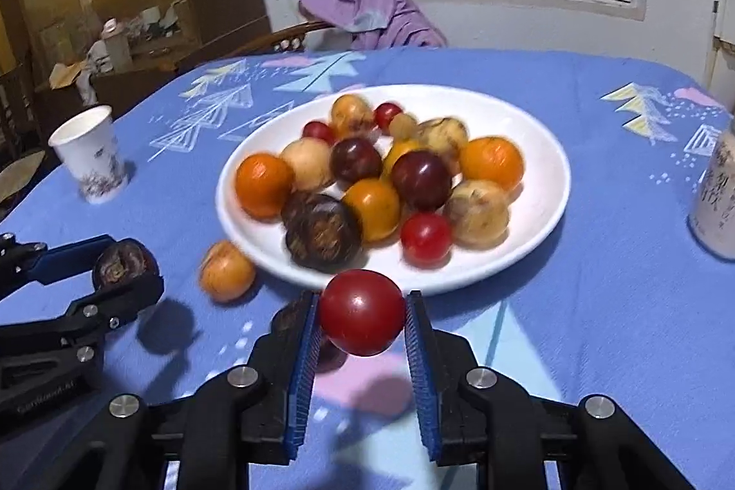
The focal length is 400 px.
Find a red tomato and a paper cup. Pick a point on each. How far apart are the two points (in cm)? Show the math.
Red tomato: at (361, 320), depth ~ 11.5 cm
Paper cup: at (94, 163), depth ~ 32.6 cm
Offset across the image ~ 27.6 cm
Depth offset = 32.6 - 11.5 = 21.1 cm
Distance = sqrt(offset across the image**2 + depth offset**2) = sqrt(27.6**2 + 21.1**2) = 34.7 cm
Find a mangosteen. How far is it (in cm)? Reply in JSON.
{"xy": [123, 264], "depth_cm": 18.1}
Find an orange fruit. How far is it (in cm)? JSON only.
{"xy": [226, 270], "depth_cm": 22.0}
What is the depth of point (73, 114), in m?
1.256
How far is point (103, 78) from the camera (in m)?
1.118
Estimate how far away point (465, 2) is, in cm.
119.2
